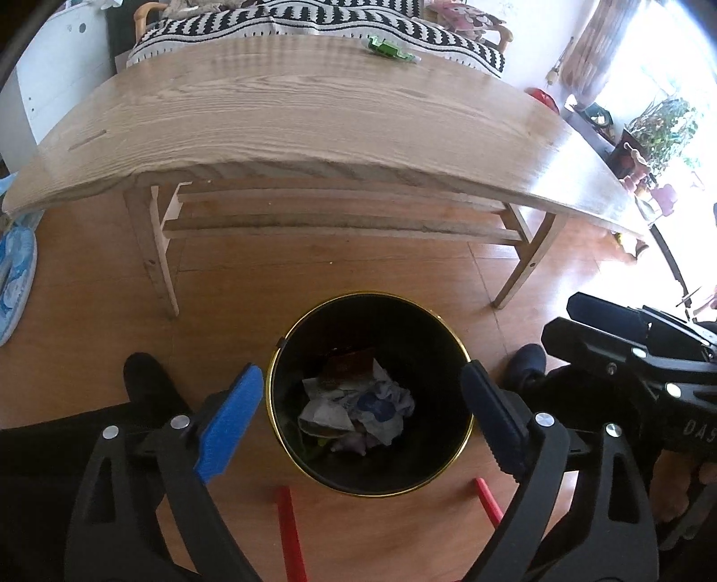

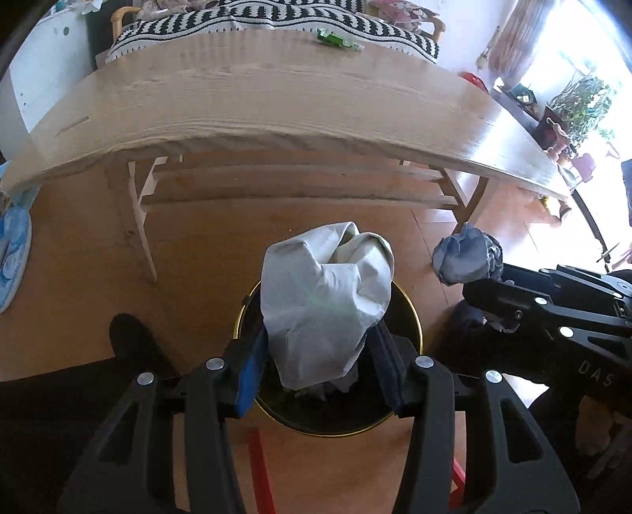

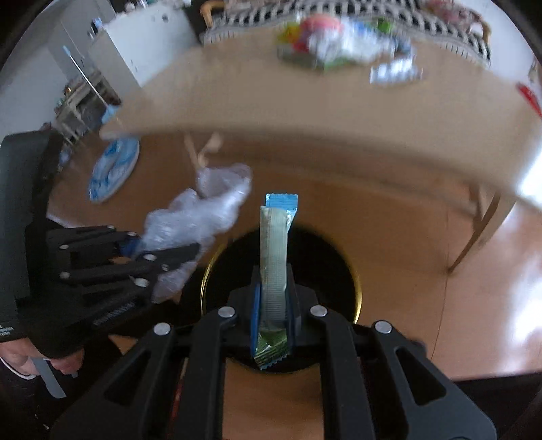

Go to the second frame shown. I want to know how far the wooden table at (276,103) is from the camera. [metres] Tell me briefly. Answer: 0.186 meters.
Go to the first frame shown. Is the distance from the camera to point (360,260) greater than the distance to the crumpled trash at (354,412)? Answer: yes
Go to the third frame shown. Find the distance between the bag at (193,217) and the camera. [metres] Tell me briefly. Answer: 0.152 meters from the camera.
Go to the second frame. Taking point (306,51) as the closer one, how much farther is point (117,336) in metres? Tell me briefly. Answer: 0.085 meters farther.
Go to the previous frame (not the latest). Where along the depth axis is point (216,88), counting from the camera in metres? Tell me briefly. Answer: About 0.192 meters.
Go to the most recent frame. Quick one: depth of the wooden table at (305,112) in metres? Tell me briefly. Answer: Roughly 0.171 meters.
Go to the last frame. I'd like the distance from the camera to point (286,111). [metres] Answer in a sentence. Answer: That's 0.177 meters.
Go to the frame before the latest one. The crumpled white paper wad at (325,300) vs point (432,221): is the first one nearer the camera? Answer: yes
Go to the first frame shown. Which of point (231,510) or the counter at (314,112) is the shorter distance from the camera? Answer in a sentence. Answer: The counter at (314,112) is closer to the camera.
